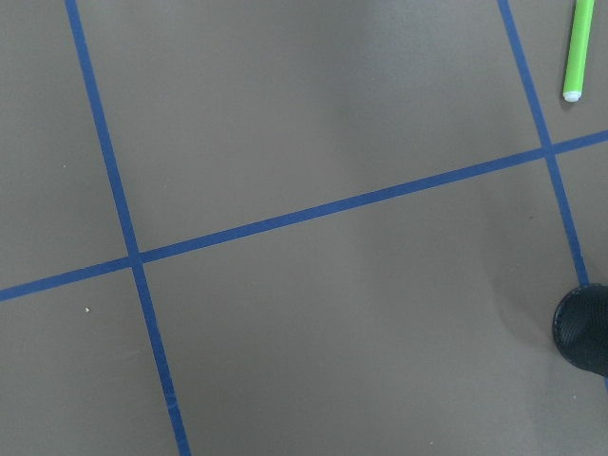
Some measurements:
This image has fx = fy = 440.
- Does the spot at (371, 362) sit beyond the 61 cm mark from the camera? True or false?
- False
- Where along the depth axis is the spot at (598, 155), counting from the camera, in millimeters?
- Roughly 422 mm
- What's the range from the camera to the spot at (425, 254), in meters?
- Roughly 0.413 m
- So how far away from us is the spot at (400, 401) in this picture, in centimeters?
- Roughly 40.8 cm
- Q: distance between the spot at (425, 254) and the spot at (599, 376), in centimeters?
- Roughly 20.4 cm
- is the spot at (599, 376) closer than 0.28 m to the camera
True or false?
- False
